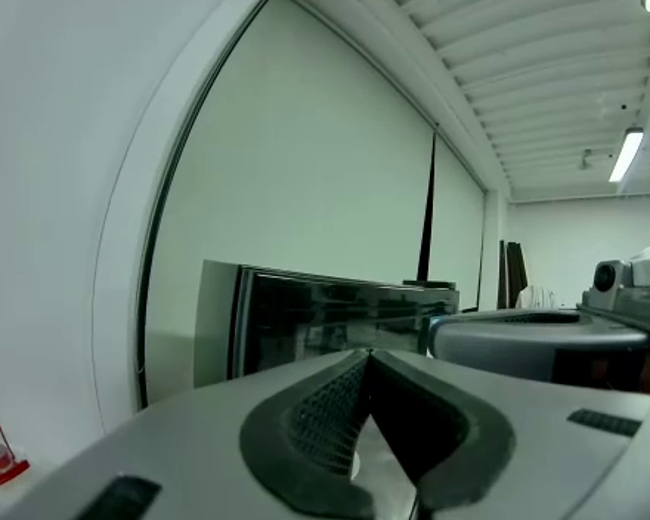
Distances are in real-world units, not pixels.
straight-line distance pixel 228,152 to pixel 169,315 ... 2.1 ft.
pixel 381,240 camera depth ... 4.6 ft.
pixel 169,315 distance from lens ... 2.4 ft.
real distance pixel 381,240 to pixel 504,169 ... 9.3 ft.
pixel 501,101 rearward offset from pixel 228,152 ... 2.1 ft.
